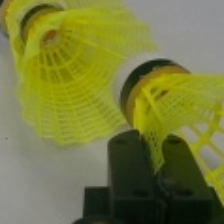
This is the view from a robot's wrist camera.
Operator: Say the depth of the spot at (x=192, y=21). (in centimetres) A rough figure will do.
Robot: approximately 27 cm
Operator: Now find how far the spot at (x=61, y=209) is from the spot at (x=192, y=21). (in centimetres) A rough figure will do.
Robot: approximately 16 cm
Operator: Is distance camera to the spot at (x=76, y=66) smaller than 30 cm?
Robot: yes
